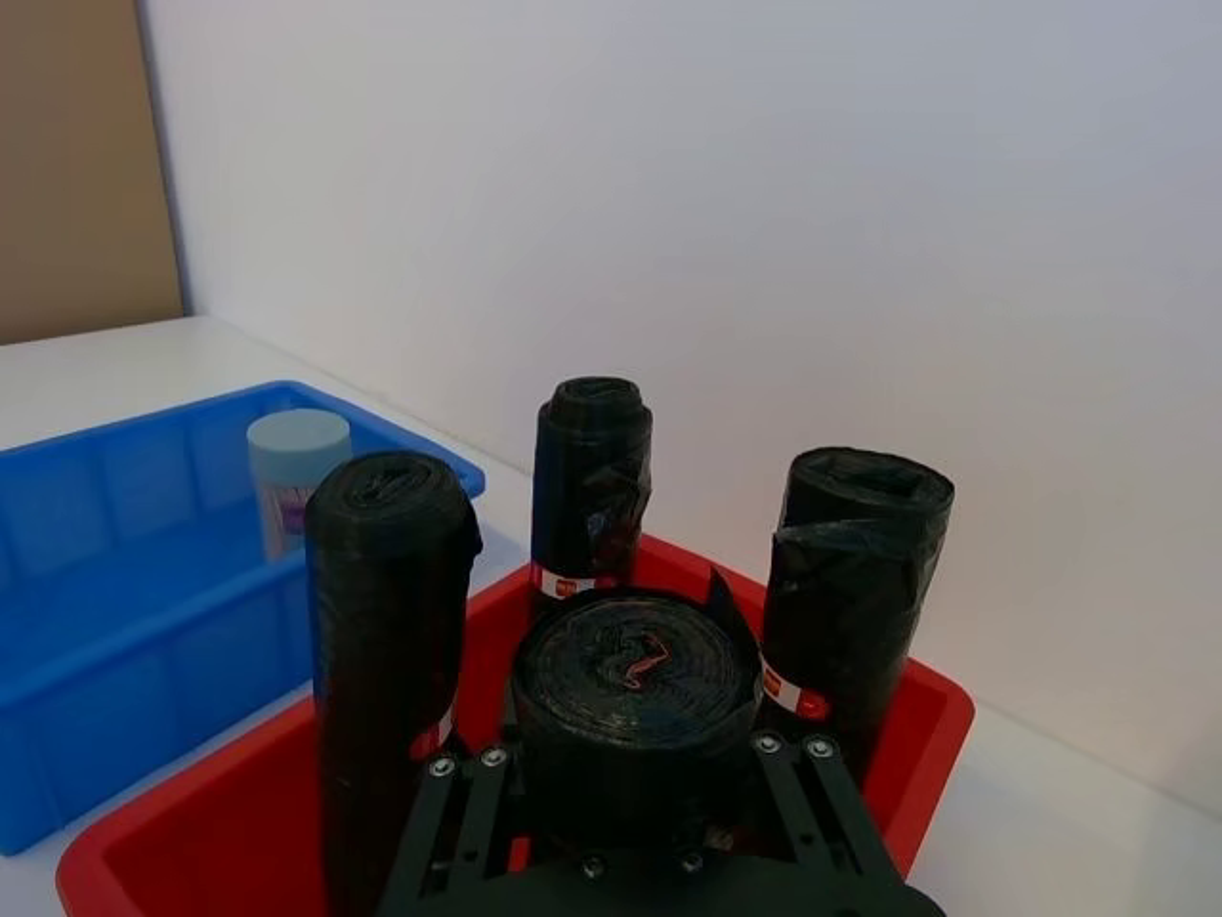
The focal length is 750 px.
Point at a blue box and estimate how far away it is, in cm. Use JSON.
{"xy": [149, 625], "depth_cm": 26.7}
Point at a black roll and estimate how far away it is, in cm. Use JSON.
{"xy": [392, 533], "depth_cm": 17.2}
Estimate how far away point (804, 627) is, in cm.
22.2
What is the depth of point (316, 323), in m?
0.648
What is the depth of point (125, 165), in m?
0.679
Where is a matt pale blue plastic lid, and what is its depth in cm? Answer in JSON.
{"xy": [298, 444], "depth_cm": 36.7}
